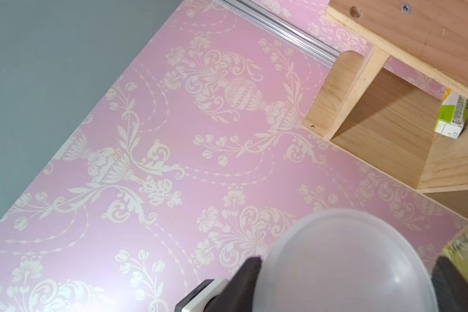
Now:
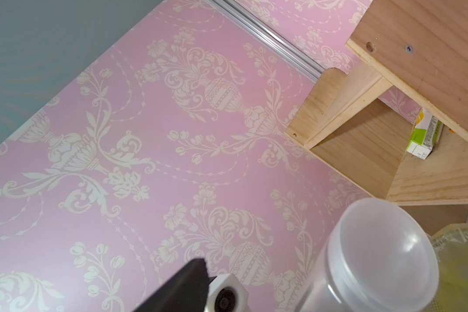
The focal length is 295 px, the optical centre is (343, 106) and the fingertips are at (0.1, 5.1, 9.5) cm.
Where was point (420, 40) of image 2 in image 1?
out of view
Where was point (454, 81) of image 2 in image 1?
out of view
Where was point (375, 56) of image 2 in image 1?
[362, 23]
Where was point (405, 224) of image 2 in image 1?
[379, 239]
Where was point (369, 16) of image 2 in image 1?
out of view
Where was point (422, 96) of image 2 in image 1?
[426, 63]
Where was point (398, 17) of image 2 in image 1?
out of view
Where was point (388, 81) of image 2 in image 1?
[383, 51]
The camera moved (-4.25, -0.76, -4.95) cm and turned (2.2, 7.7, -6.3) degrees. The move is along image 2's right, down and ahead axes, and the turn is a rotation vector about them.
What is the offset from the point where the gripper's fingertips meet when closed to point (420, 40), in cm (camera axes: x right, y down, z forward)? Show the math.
Same point in image 1: out of view, so can't triangulate
Estimated depth ≈ 31.9 cm
Right of the camera ≈ 8.3 cm
Down from the camera ≈ -6.7 cm
From the fingertips = (right, down, depth) - fingertips = (8.3, -6.7, 31.9) - (0.1, 5.1, 9.5) = (8.2, -11.8, 22.4) cm
Between the fingers? no
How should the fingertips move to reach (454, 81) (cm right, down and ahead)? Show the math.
Same point in image 1: out of view, so can't triangulate
Estimated depth ≈ 31.9 cm
Right of the camera ≈ 12.0 cm
Down from the camera ≈ -2.5 cm
From the fingertips = (right, down, depth) - fingertips = (12.0, -2.5, 31.9) - (0.1, 5.1, 9.5) = (11.9, -7.6, 22.4) cm
Between the fingers? no
